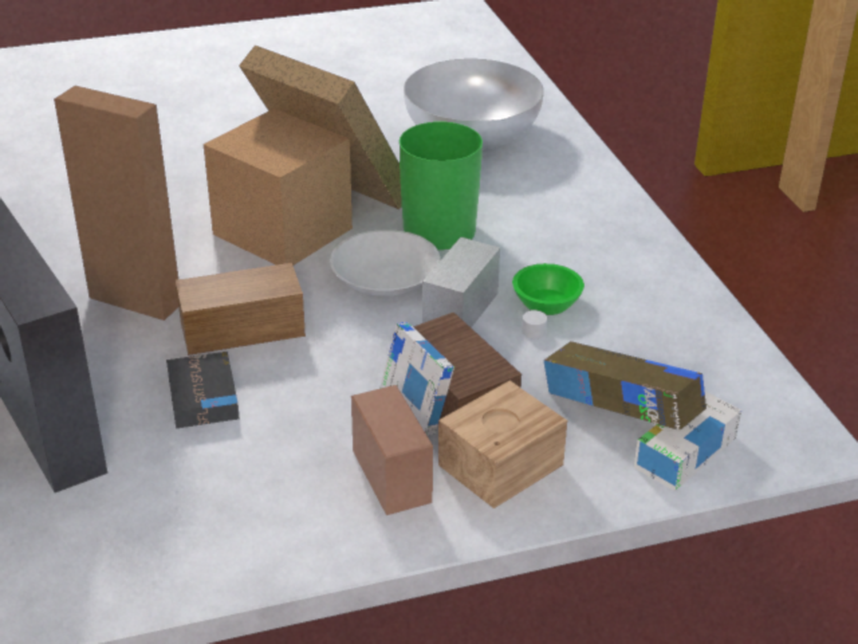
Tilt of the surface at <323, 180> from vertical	0°
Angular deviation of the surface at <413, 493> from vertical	0°
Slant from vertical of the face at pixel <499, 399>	90°
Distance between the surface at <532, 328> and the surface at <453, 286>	8.9 cm
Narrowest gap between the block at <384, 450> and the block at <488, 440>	2.2 cm
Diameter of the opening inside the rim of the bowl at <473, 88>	16.5 cm
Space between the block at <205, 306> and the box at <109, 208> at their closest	1.6 cm
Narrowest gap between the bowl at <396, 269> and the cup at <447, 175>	1.4 cm
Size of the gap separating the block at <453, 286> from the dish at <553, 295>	1.5 cm
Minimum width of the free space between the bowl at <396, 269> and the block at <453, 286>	1.5 cm
